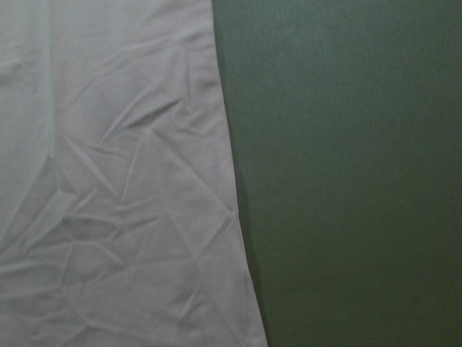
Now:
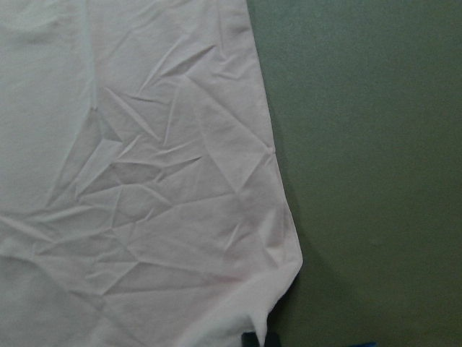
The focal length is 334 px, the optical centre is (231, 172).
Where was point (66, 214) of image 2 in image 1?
[14, 269]
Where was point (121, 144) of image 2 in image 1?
[77, 197]
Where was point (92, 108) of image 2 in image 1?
[49, 157]
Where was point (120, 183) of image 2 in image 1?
[73, 239]
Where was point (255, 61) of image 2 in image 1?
[222, 117]
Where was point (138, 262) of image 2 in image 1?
[87, 325]
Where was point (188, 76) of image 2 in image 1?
[152, 129]
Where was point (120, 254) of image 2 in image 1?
[67, 317]
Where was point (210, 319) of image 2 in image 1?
out of view
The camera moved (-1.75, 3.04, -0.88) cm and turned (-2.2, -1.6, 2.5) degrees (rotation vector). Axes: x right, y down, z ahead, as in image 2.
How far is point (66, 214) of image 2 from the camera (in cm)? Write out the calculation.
In image 1: (14, 269)
Lens distortion: small
With the camera's turn undone = (14, 269) rotated by (2.2, 1.6, -2.5) degrees = (33, 263)
Shift in y = 263 - 214 = 49 px
Pixels from centre = 263 - 172 = 91 px
Depth = (focal length * move down - pixels from centre * move ahead) / shift = (334 * 3.04 - 91 * (-0.88)) / 49 = (1015.36 - (-80.08)) / 49 = 1095.44 / 49 = 22.4 cm
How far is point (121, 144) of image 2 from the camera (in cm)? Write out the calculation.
In image 1: (77, 197)
Lens distortion: small
With the camera's turn undone = (77, 197) rotated by (2.2, 1.6, -2.5) degrees = (89, 190)
Shift in y = 190 - 144 = 46 px
Pixels from centre = 190 - 172 = 18 px
Depth = (focal length * move down - pixels from centre * move ahead) / shift = (334 * 3.04 - 18 * (-0.88)) / 46 = (1015.36 - (-15.84)) / 46 = 1031.2 / 46 = 22.4 cm
